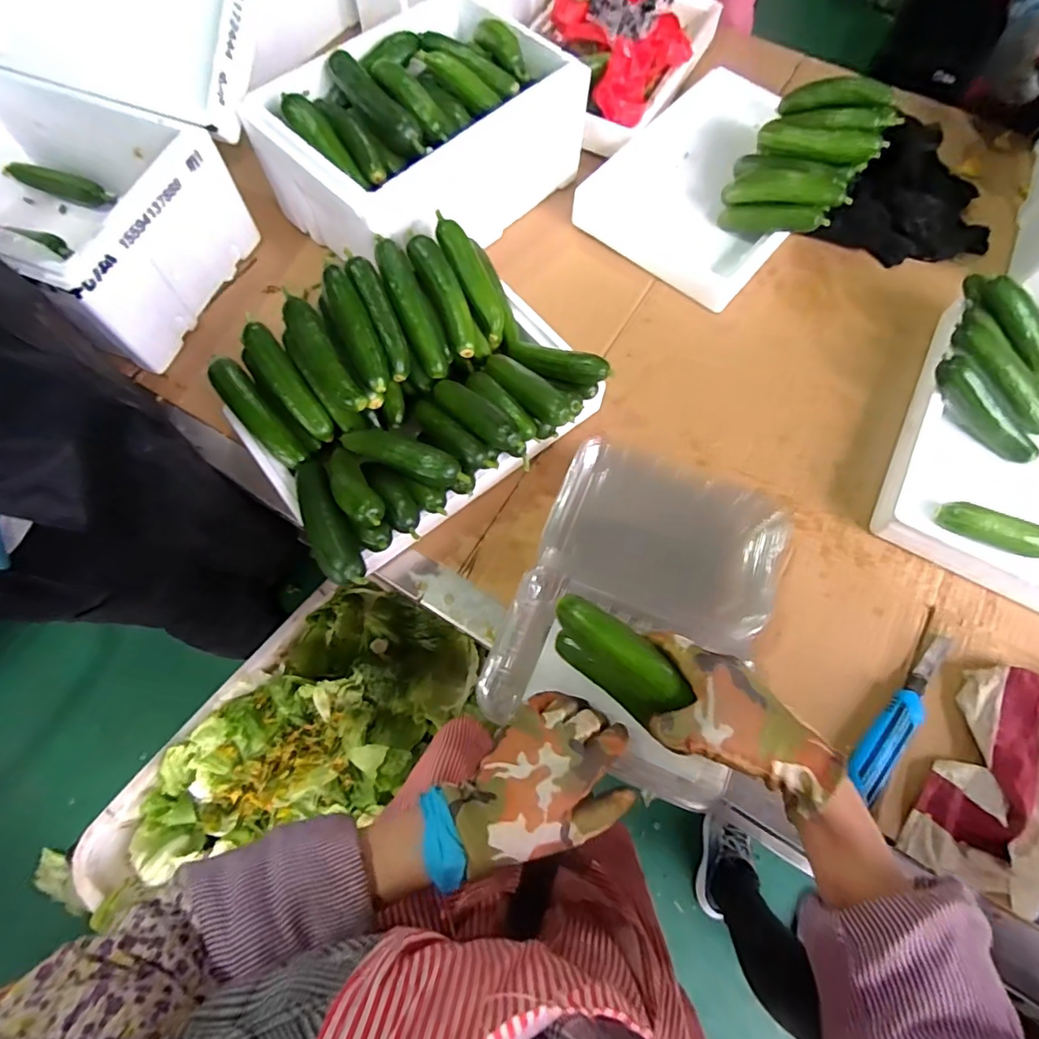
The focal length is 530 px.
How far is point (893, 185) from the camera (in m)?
0.680
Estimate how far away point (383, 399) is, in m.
0.496
